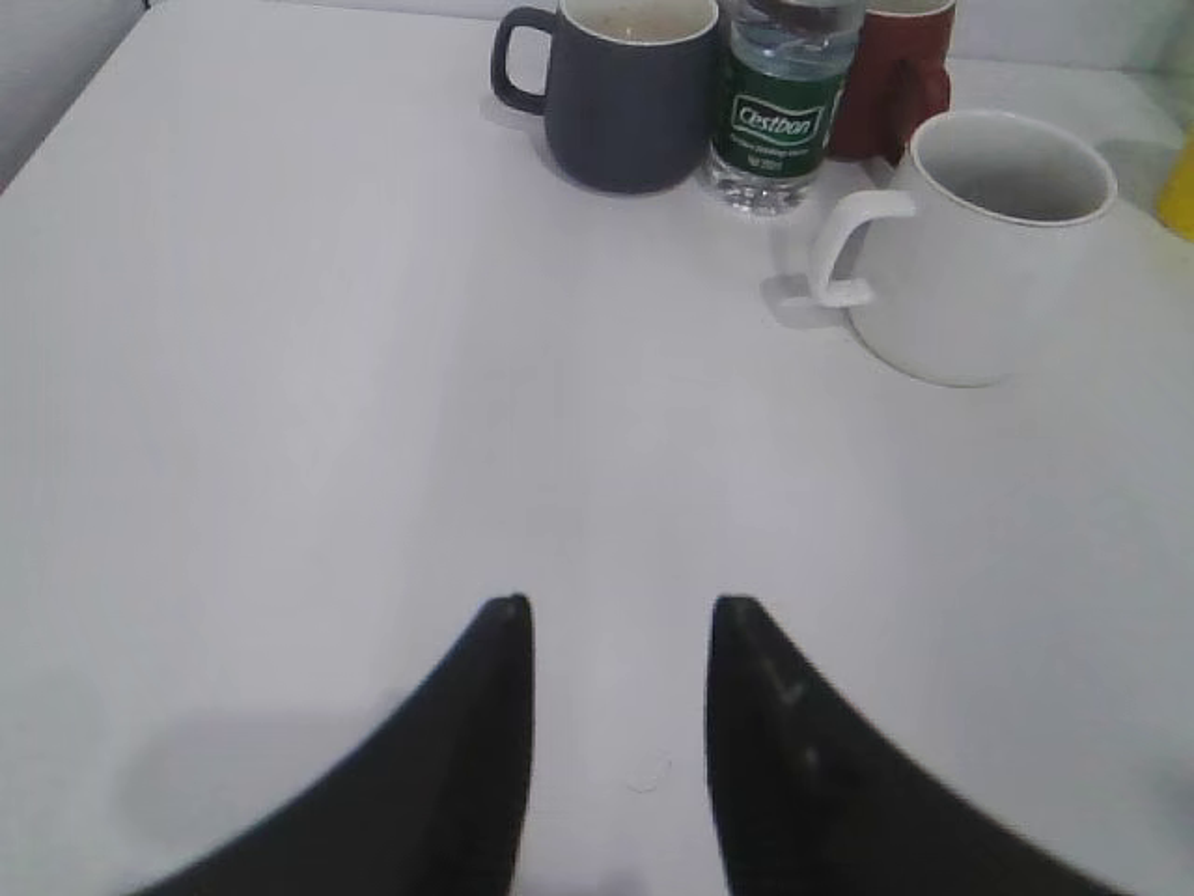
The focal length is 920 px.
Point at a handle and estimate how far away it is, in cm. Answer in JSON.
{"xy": [864, 206], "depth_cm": 37.2}
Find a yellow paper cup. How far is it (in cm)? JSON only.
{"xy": [1176, 206], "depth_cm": 48.6}
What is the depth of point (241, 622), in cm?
30.9
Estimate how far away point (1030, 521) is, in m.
0.358
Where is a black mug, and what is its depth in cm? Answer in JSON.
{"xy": [624, 107], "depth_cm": 44.1}
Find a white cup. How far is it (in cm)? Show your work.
Pixel: (1000, 195)
Endpoints: (890, 362), (1020, 116)
Span in the image = √((1020 - 890)² + (362 - 116)²) = 278 px
Physical span ≈ 11.6 cm
Distance from the camera = focal length · physical span / span in the image = 920 · 11.6 / 278 = 38.4 cm
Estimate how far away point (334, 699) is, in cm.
29.4
